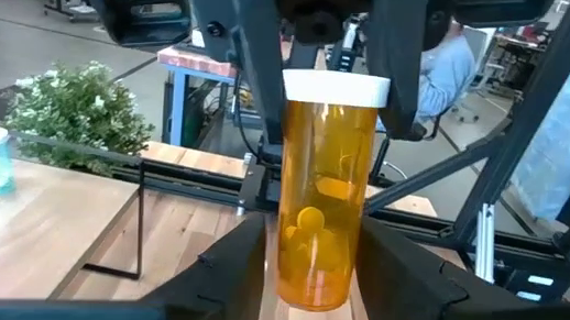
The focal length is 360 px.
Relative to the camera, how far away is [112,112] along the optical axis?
0.503 meters

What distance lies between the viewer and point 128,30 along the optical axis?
6.12 inches

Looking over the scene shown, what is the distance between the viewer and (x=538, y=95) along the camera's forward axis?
523 mm

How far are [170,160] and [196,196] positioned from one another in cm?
13.9

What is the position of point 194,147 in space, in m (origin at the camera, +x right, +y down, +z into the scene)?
(-0.558, -0.073, 2.195)

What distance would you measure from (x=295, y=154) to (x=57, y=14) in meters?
6.145

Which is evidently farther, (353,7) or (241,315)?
(353,7)

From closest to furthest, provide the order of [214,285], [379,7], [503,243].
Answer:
[214,285]
[379,7]
[503,243]

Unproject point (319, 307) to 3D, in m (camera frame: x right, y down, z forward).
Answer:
(0.010, 0.043, 0.103)

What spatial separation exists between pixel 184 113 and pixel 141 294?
1.396 meters

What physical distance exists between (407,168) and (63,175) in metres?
2.694

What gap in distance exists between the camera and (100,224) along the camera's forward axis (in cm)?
33.4

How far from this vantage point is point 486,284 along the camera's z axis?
65 mm

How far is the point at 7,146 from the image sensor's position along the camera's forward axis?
338 millimetres

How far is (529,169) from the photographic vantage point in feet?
9.632

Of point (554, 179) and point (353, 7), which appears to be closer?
point (353, 7)

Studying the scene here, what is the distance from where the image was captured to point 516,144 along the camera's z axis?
22.04 inches
